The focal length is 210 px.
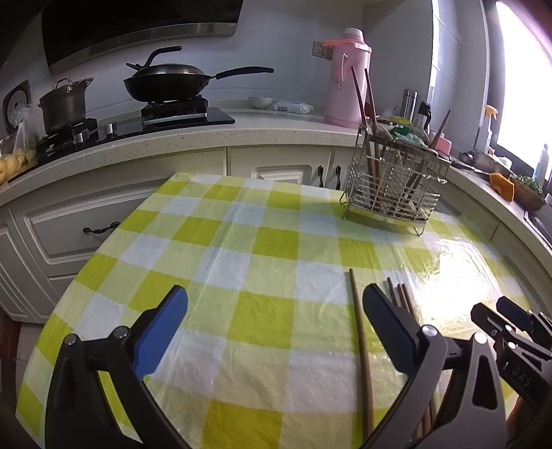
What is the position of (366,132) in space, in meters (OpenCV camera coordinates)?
(0.128, -0.131, 0.256)

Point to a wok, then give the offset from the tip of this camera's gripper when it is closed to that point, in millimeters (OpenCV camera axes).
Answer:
[166,81], offset (-305, -444, 306)

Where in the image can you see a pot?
[62, 107]

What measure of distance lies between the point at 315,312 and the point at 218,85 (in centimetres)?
101.4

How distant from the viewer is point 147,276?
0.690 feet

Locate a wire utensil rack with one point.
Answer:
[393,186]

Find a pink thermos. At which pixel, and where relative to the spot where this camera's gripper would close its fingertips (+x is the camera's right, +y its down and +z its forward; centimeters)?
(347,79), offset (22.5, -49.4, 38.8)

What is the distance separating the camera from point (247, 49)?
73.8cm

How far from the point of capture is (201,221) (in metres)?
0.304

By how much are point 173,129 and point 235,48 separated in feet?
2.194

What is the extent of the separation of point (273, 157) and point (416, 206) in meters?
0.356

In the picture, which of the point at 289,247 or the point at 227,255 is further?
the point at 289,247

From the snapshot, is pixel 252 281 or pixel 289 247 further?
pixel 289 247

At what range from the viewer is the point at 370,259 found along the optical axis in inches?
10.50

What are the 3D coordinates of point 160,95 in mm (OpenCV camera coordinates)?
(-341, -393, 476)

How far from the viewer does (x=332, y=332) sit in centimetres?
18.0

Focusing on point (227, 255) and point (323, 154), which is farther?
point (323, 154)

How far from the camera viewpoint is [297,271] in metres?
0.242

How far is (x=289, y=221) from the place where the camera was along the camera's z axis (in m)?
0.322

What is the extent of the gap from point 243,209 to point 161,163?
24.8 cm

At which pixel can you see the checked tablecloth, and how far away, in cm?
[262,242], 27.9 cm

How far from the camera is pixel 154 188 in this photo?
452mm

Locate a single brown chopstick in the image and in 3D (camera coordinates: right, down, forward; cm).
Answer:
(361, 342), at (8.1, 10.9, 16.8)
